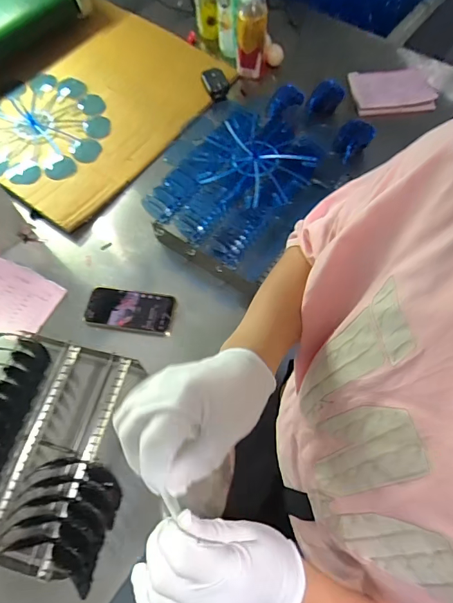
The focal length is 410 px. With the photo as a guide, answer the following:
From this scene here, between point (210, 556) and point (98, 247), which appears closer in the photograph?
point (210, 556)

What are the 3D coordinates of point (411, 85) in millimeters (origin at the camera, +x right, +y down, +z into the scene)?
(428, -499, 955)

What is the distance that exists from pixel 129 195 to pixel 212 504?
64.9cm

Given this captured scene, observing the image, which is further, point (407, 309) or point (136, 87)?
point (136, 87)

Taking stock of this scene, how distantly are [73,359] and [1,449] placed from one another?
0.516 ft

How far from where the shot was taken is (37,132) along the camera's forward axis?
90.5 centimetres

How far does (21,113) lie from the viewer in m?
0.919

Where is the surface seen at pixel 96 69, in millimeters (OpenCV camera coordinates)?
(-303, -541, 961)

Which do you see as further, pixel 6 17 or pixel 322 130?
pixel 6 17

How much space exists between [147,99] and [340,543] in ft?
3.204

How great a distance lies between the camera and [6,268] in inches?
31.02

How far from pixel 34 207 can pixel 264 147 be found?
0.468 meters

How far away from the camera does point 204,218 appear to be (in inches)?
28.57

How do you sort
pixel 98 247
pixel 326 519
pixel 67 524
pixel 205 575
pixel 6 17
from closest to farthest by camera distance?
pixel 205 575 < pixel 326 519 < pixel 67 524 < pixel 98 247 < pixel 6 17

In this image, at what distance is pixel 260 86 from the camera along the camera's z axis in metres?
0.995

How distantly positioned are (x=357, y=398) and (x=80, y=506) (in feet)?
1.362

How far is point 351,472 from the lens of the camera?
343mm

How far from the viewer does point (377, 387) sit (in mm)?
323

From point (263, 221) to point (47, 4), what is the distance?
786 mm

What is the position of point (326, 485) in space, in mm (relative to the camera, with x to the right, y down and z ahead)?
(90, 166, 371)

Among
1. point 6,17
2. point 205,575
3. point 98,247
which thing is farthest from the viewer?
point 6,17

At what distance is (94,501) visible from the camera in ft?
1.821

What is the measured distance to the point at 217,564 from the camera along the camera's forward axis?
0.277 metres
